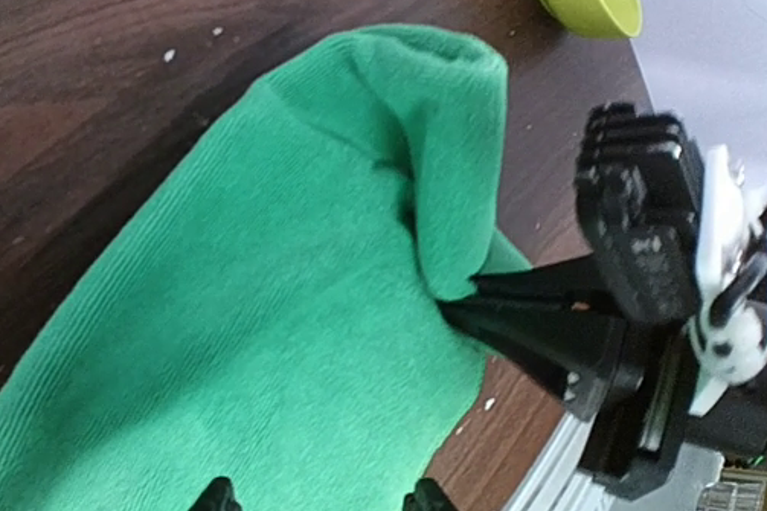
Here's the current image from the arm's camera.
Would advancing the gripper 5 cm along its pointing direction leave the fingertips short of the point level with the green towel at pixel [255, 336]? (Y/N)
Y.
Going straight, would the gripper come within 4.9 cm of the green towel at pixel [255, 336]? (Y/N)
Y.
